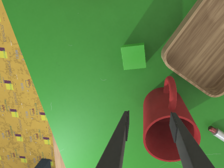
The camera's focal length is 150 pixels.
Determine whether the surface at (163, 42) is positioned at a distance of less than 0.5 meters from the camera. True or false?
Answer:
true
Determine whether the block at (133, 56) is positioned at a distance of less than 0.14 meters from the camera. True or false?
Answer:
false
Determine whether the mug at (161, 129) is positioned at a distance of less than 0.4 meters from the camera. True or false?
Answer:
true
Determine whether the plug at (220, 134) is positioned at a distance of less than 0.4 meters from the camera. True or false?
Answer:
true
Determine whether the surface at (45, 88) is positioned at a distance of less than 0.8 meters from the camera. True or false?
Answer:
true
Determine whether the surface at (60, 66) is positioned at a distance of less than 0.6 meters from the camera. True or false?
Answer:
true
